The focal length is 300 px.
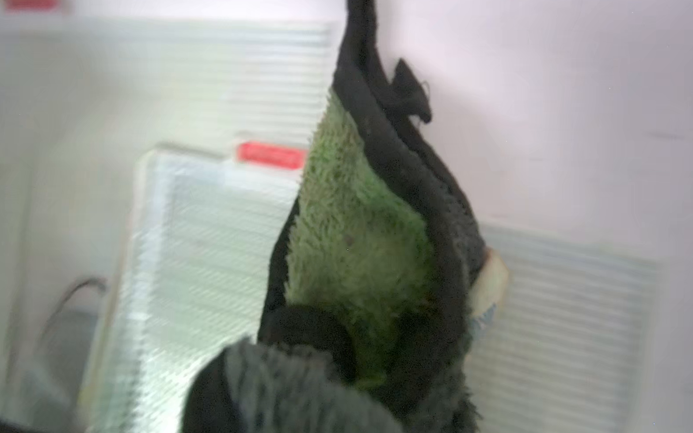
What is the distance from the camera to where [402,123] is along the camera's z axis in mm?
100

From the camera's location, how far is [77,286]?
11.5 cm

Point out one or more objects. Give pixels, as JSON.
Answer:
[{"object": "green-black cloth", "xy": [357, 243]}]

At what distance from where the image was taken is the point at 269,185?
0.11 metres

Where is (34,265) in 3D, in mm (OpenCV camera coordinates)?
(-131, 19, 116)

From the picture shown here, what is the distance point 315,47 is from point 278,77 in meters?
0.02

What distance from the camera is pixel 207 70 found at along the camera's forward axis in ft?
0.38

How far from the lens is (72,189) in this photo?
0.386 feet

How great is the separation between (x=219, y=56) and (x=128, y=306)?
100 mm

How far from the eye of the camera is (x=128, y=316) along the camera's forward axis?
0.11 m

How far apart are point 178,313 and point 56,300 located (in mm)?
54

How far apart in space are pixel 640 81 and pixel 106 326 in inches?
8.37

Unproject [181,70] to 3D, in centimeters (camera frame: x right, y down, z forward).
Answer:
(-6.7, -5.5, 11.8)

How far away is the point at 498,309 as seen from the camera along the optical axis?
10.4 cm

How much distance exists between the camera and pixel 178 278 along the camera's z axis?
0.369 feet
